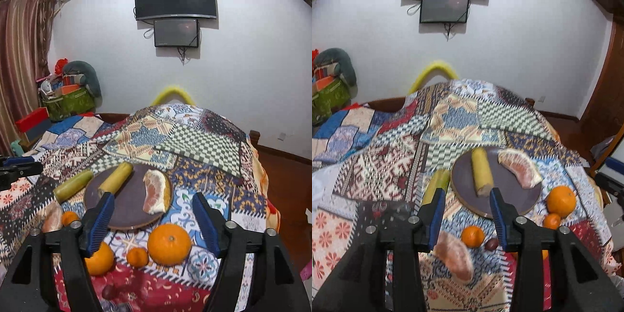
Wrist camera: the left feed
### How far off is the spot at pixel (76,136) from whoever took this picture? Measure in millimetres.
That's 882 millimetres.

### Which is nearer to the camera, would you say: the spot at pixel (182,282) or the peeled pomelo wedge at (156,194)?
That would be the spot at pixel (182,282).

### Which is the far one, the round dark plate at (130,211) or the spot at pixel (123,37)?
The farther one is the spot at pixel (123,37).

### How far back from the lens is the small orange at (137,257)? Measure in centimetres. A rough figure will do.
Approximately 18 centimetres.

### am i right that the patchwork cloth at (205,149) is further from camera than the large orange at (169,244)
Yep

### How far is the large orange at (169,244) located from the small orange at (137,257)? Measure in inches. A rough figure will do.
Approximately 2 inches.

